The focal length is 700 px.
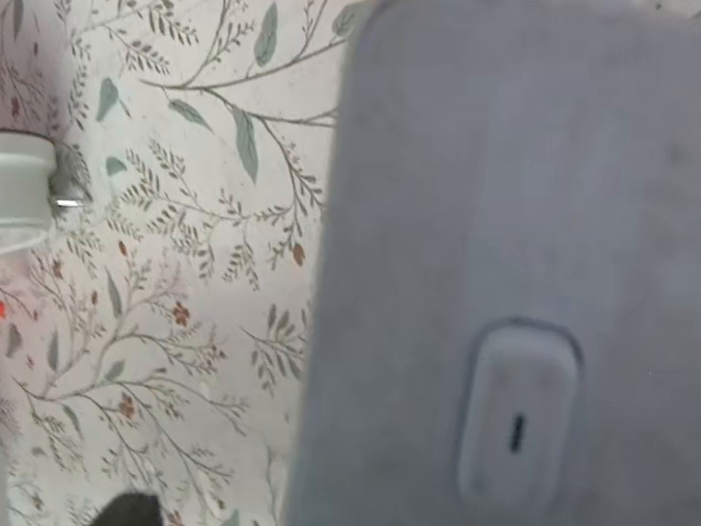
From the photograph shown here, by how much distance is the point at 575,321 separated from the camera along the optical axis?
0.212 feet

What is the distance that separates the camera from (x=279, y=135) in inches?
13.89

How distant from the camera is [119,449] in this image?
50.5 cm

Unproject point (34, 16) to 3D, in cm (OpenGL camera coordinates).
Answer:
(-21.8, 16.3, -48.8)

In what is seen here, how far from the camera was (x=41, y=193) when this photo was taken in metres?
0.471

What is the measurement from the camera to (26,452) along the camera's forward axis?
599 mm

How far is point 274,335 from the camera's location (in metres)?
0.383

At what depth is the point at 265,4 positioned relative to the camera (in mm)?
342

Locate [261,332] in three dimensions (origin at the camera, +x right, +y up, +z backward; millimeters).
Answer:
(-46, -31, -390)

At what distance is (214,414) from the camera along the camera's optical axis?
0.431 metres

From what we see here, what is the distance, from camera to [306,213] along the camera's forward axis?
0.350 metres

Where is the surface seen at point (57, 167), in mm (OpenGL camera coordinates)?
(-200, 66, -500)
